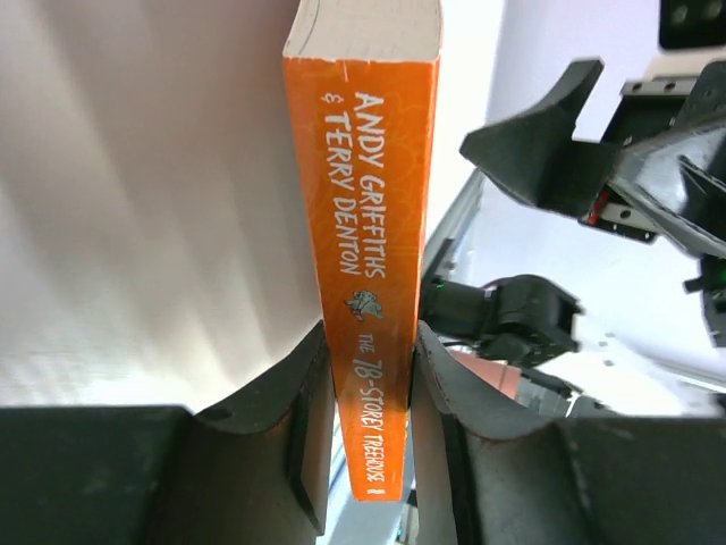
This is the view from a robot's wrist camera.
pixel (343, 27) distance to camera - 2.8 inches
pixel (38, 40) camera depth - 3.5 inches
farther from lens, pixel (387, 357) or pixel (499, 153) - Pixel (499, 153)
d(pixel (229, 17), pixel (343, 27)) - 3.3 inches
pixel (296, 258) compared to pixel (229, 17), nearer - Pixel (229, 17)
estimated depth of pixel (161, 165) - 4.9 inches
